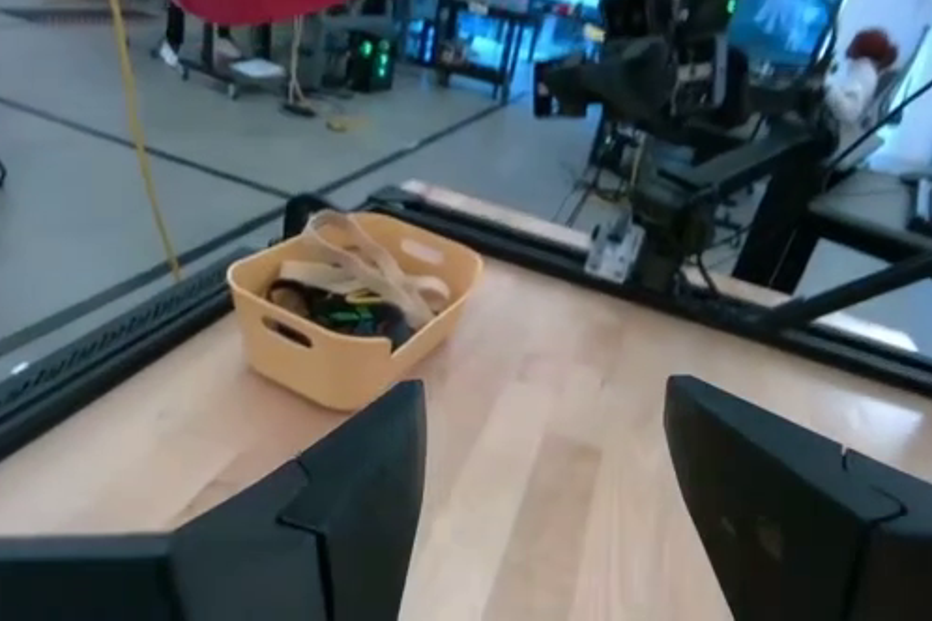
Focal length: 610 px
[request] In gripper-forward terms, how far away is the workstation near [146, 481] from the tips in meters?
[reply] I'd say 0.205 m.
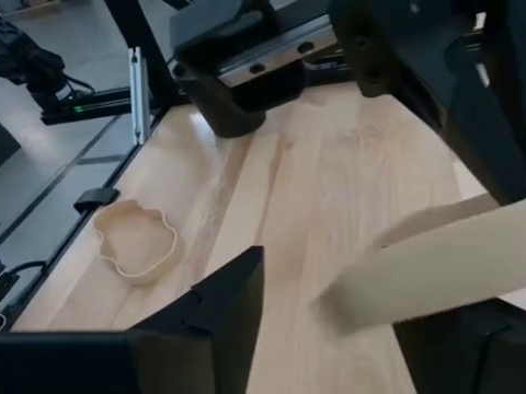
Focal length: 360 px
[request] In gripper-forward terms, how far away is the workstation near [298, 187] from the tips in meters?
[reply] I'd say 0.271 m.
